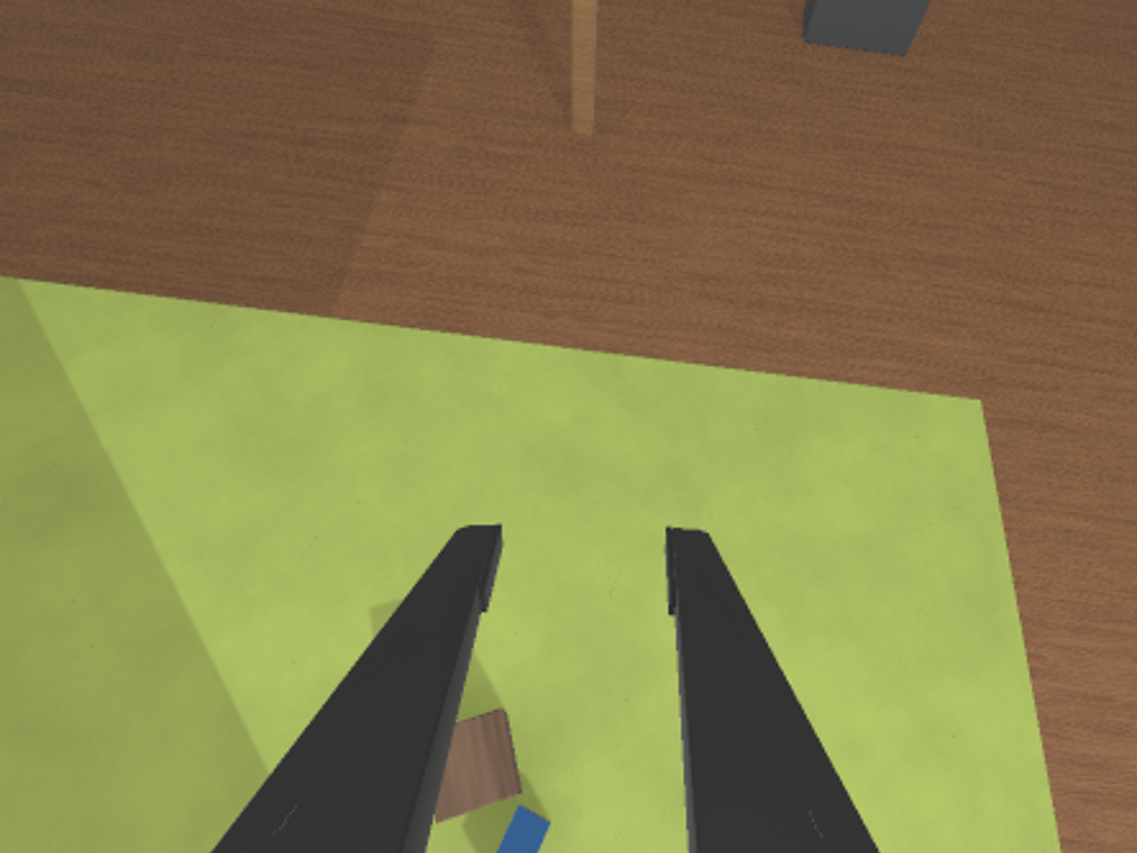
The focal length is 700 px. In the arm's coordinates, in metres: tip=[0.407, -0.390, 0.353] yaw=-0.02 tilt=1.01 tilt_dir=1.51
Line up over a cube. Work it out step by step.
Cube: pixel (480, 767)
Where the gripper would land if lowered straight down: (574, 693)
Gap right in the image ≈ -0.040 m
Gap up in the image ≈ -0.033 m
Image right, in the arm's axes = (cos(yaw), sin(yaw)) = (cos(-0.02), sin(-0.02)) = (1.000, -0.020)
Image up, in the arm's axes = (-sin(yaw), cos(yaw)) = (0.020, 1.000)
Move = gap right * image right + gap up * image up = -0.040 * (1.000, -0.020) + (-0.033) * (0.020, 1.000) = (-0.041, -0.032) m
Goal = tip + move = (0.407, -0.390) + (-0.041, -0.032) = (0.366, -0.422) m
Length of the move = sqrt((-0.041)^2 + (-0.032)^2) = 0.052 m
Lined up before moving (within 0.02 m)? 0.052 >= 0.02, so no
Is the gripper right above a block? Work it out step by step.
Block: pixel (518, 851)
Where the gripper would land if lowered straight down: (574, 693)
Gap right in the image ≈ -0.022 m
Gap up in the image ≈ -0.065 m
Image right, in the arm's axes = (cos(yaw), sin(yaw)) = (cos(-0.02), sin(-0.02)) = (1.000, -0.020)
Image up, in the arm's axes = (-sin(yaw), cos(yaw)) = (0.020, 1.000)
Move = gap right * image right + gap up * image up = -0.022 * (1.000, -0.020) + (-0.065) * (0.020, 1.000) = (-0.023, -0.065) m
Goal = tip + move = (0.407, -0.390) + (-0.023, -0.065) = (0.384, -0.455) m
Length of the move = sqrt((-0.023)^2 + (-0.065)^2) = 0.069 m
Lined up (within 0.02 m)? 0.069 >= 0.02, so no
